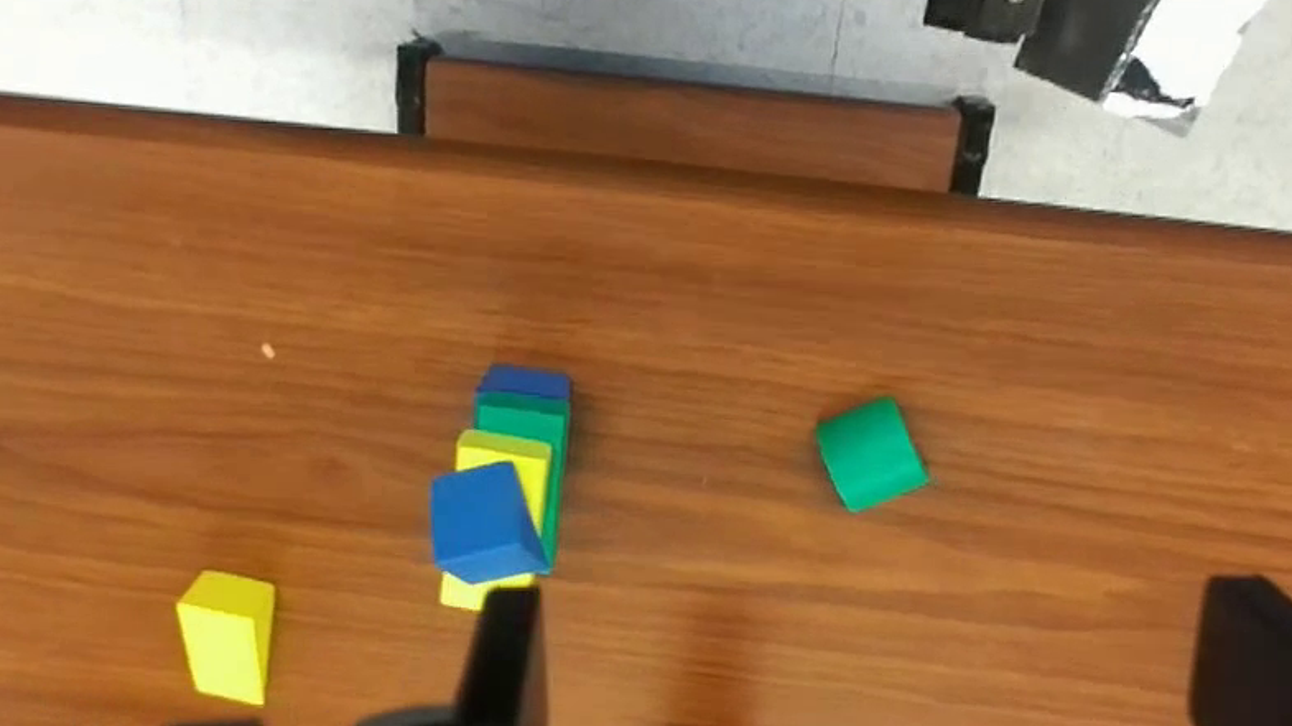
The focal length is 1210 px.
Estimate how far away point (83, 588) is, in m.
0.505
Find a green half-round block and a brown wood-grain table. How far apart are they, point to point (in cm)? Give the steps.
Green half-round block: pixel (871, 458), depth ≈ 41.9 cm
Brown wood-grain table: pixel (673, 537), depth ≈ 46.2 cm
Offset across the image ≈ 7.4 cm
Depth offset = 46.2 - 41.9 = 4.3 cm
Total distance = √(offset across the image² + depth offset²) = √(7.4² + 4.3²) = 8.6 cm
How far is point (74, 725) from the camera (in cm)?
53.7
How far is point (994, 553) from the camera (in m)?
0.451
